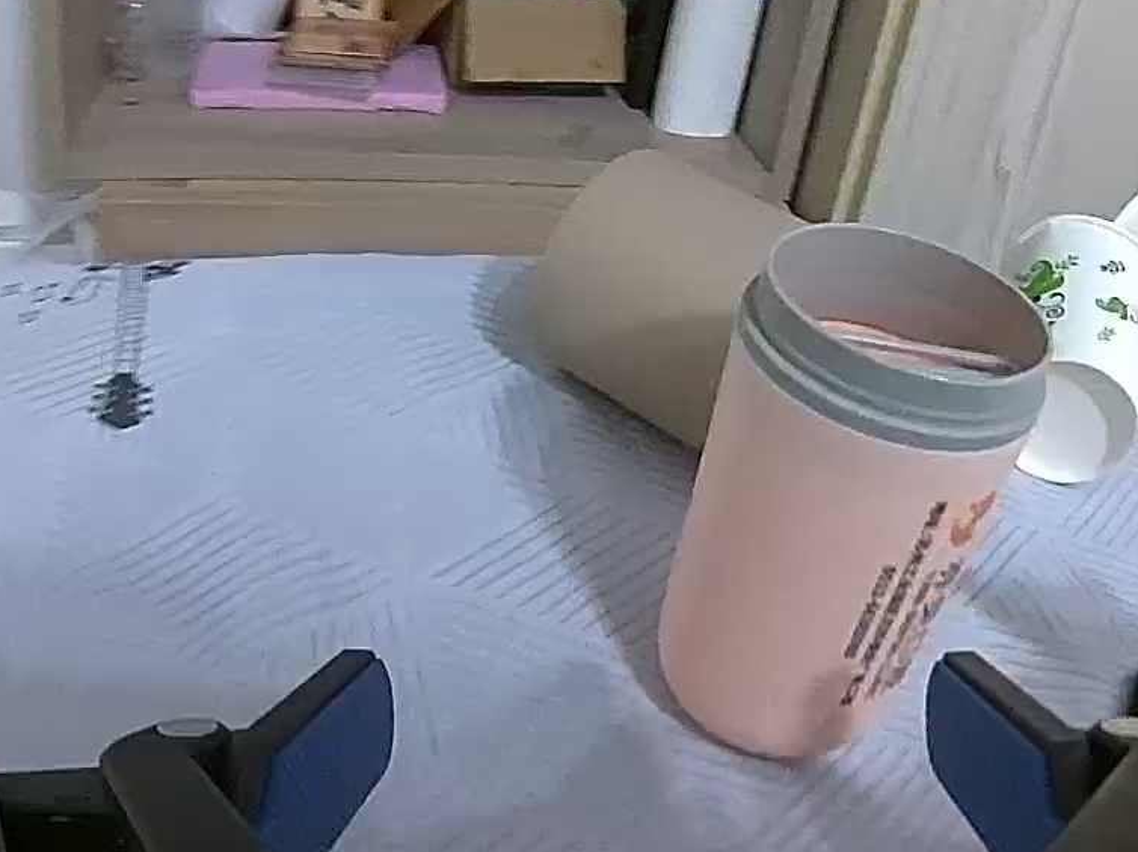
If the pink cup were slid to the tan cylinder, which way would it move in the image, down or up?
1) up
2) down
1
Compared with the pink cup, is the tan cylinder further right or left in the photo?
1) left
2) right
1
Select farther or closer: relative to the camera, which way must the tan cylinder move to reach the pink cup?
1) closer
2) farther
1
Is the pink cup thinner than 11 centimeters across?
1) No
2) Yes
2
